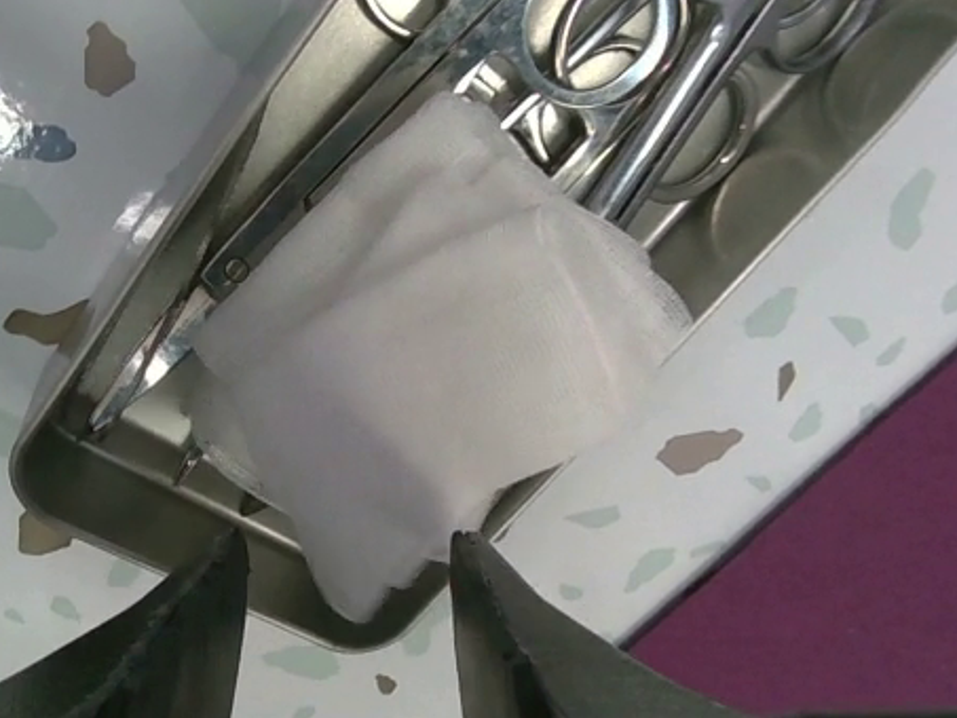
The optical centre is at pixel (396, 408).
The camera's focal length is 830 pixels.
> from the fingertips to the scissors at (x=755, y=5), what's the x, y, z offset in inches? axes are x right, y down, z forward.
(2.8, -3.7, -0.3)
